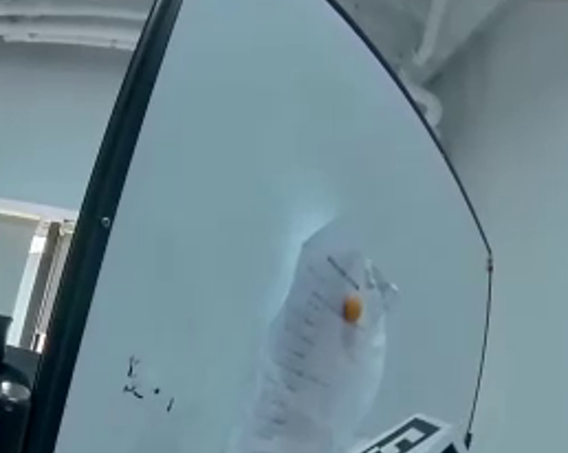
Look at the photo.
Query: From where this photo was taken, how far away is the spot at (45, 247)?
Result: The distance between the lens and the spot at (45, 247) is 1.510 meters.
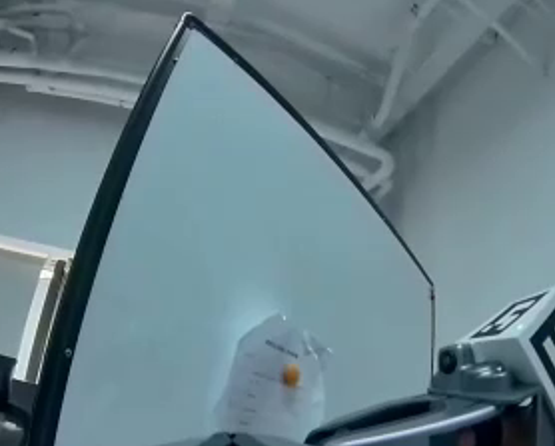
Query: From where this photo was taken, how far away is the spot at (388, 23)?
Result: The distance between the lens and the spot at (388, 23) is 2.090 meters.
